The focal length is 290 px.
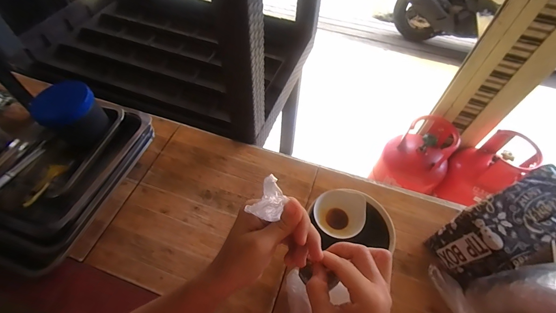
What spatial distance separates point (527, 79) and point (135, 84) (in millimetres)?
1411

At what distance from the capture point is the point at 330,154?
2.120m

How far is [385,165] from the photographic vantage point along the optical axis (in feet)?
4.396

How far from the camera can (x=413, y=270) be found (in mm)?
598

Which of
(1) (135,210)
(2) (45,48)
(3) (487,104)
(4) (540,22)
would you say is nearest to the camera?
(1) (135,210)

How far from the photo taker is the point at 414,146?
1.322 m

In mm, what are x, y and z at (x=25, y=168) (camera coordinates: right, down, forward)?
(-553, 26, 631)

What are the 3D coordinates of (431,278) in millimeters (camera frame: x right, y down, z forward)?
(307, 244, 575)

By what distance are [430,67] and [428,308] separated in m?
2.147

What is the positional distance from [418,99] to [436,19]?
622 millimetres

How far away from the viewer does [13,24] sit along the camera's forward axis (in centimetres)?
118.0

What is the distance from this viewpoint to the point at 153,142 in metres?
0.735

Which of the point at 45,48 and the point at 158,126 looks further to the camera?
the point at 45,48

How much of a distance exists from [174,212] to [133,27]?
0.847 meters

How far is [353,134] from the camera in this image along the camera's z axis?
208.2 centimetres

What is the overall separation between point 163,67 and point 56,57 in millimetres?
378

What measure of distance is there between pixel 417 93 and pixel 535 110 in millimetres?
794

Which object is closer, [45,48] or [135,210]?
[135,210]

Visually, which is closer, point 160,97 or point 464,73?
point 160,97

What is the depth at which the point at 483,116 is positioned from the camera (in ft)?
3.964

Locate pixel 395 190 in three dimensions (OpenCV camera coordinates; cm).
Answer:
(29.0, 8.4, 71.2)

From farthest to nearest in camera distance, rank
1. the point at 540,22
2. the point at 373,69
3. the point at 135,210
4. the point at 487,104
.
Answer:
the point at 373,69 → the point at 487,104 → the point at 540,22 → the point at 135,210

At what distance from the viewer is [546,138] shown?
1829mm
